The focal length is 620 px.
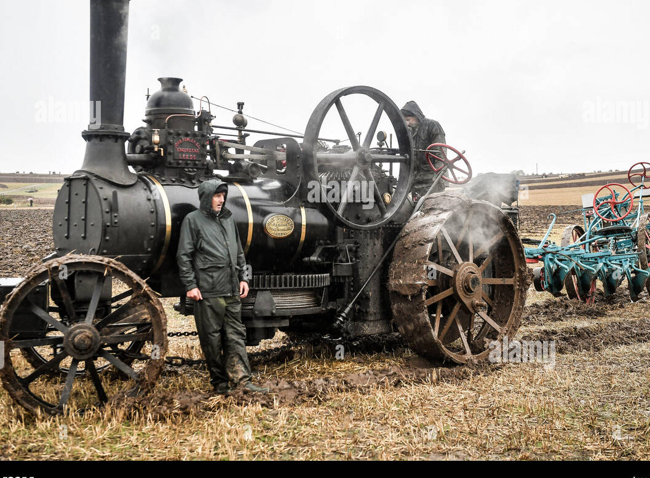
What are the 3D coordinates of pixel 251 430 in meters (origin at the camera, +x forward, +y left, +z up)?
(4.44, 0.52, -1.34)

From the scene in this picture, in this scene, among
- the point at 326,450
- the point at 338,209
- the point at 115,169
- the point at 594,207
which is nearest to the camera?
the point at 326,450

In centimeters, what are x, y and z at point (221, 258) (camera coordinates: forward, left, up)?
(526, 86, -16)

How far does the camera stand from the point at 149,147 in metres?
5.68

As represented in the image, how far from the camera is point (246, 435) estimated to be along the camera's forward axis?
4.36 m

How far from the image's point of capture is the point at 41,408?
15.1 ft

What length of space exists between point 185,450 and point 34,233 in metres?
18.1

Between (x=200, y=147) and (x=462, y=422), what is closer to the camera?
(x=462, y=422)

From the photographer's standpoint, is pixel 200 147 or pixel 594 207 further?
pixel 594 207

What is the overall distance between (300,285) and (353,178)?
1.33m

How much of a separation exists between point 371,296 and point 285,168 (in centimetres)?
161

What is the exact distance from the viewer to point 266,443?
170 inches

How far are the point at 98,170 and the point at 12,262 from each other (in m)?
10.8

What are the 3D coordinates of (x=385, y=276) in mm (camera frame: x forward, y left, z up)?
(6734, -651, -404)

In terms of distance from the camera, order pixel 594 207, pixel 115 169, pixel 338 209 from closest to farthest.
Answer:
pixel 115 169 < pixel 338 209 < pixel 594 207

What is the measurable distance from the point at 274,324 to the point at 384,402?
1360mm

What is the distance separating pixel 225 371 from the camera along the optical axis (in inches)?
214

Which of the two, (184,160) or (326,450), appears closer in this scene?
(326,450)

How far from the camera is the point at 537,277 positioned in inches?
346

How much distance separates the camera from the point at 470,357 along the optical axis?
21.4 ft

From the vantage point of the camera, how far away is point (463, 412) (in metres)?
5.03

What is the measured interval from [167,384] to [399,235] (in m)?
2.77
